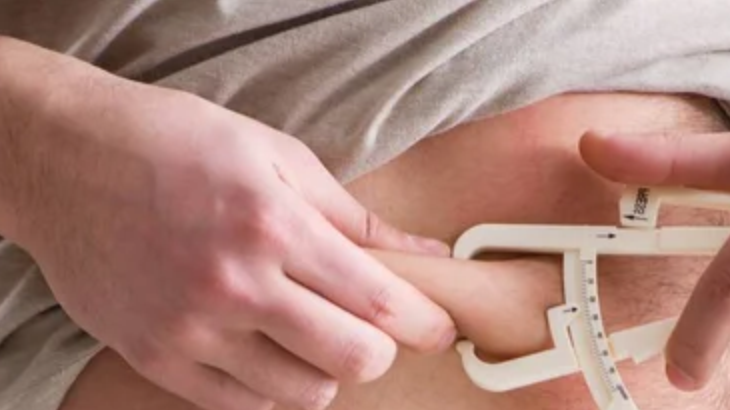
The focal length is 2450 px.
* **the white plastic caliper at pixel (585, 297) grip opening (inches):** 3.2
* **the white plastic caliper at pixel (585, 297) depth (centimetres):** 77.0
